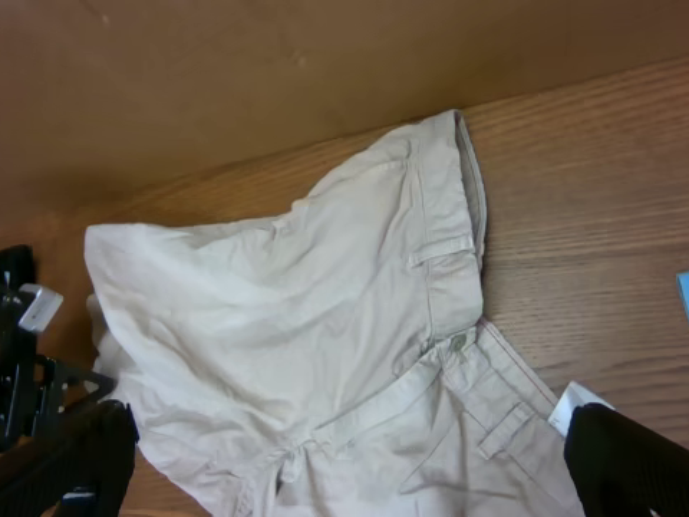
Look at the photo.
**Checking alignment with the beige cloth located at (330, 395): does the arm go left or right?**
Looks like left.

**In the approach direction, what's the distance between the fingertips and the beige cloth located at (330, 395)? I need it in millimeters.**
Something like 275 millimeters.

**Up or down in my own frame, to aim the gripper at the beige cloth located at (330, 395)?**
It's down.

